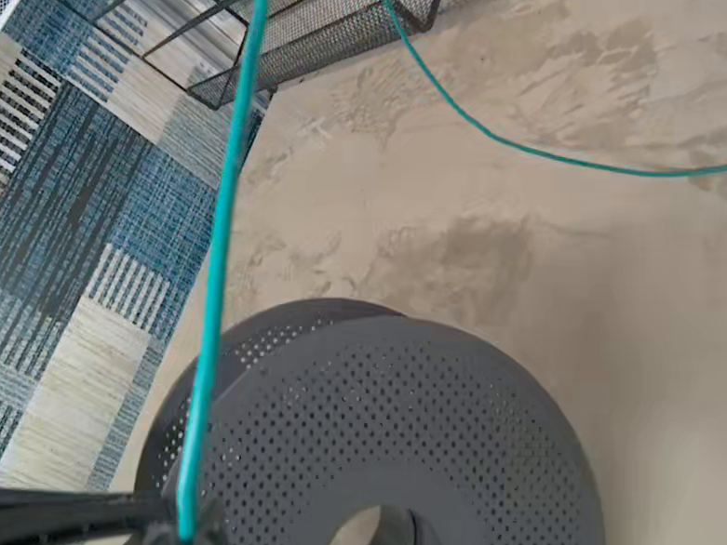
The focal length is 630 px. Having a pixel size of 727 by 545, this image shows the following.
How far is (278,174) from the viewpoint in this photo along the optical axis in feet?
2.409

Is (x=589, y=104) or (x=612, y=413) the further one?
(x=589, y=104)

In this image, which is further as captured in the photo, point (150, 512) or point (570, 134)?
point (570, 134)

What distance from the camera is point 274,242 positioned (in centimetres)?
67.5

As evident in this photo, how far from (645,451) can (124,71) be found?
671 mm

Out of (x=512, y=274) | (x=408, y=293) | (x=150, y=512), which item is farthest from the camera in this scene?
(x=408, y=293)

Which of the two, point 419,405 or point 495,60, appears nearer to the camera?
point 419,405

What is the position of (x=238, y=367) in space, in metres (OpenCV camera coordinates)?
(-0.051, 0.036, 0.254)

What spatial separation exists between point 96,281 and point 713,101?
61.6 centimetres

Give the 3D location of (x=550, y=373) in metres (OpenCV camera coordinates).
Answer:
(0.099, 0.052, 0.415)

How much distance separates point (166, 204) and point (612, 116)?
0.534 meters

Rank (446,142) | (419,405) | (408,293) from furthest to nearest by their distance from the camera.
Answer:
(446,142) > (408,293) > (419,405)

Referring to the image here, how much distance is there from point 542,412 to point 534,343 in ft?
0.434

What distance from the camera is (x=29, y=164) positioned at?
2.204 feet

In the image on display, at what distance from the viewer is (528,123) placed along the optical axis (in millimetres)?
517

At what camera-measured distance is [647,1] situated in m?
0.496

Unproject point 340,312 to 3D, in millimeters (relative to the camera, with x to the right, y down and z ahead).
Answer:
(-13, 15, 279)

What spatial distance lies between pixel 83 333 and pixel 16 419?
12.1 cm

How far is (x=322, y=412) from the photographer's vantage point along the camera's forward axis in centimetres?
25.5

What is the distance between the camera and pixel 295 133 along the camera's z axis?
0.752 m

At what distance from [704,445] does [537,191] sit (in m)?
0.183

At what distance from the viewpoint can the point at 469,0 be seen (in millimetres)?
638

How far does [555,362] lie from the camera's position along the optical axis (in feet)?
1.366
